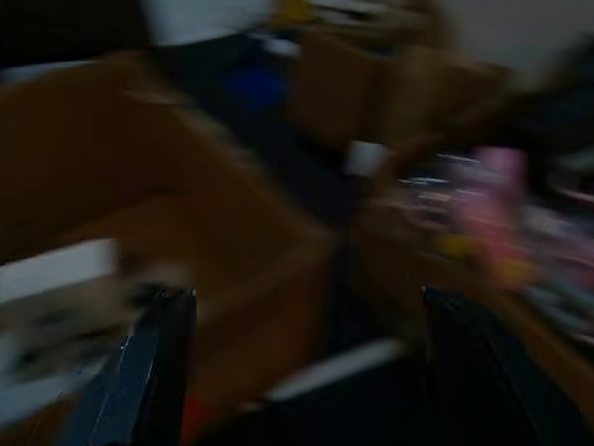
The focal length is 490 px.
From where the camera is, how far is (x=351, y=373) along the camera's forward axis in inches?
33.26

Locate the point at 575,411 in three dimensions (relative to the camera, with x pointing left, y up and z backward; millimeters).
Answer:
(-42, -29, -74)

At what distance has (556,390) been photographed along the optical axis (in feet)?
0.26

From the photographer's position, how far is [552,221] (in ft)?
2.12

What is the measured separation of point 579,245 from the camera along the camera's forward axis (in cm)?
61.2

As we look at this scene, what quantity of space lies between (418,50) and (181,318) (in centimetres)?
99.0

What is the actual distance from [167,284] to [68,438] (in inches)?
17.80

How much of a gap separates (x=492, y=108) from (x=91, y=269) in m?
0.68

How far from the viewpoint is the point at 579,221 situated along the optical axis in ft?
2.11

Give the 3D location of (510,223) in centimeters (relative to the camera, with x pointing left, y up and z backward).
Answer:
(-25.7, -0.1, -59.8)

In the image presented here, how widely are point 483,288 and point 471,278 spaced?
1.7 cm

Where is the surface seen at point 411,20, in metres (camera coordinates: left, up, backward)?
(-0.243, 0.431, -1.059)

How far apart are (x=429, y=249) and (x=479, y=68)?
50.9 centimetres

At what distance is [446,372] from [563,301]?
0.54 meters

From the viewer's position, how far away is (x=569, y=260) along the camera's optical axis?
0.60m

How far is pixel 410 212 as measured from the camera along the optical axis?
2.087 feet

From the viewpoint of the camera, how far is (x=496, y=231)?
0.58 m

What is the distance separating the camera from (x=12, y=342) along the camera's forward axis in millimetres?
429
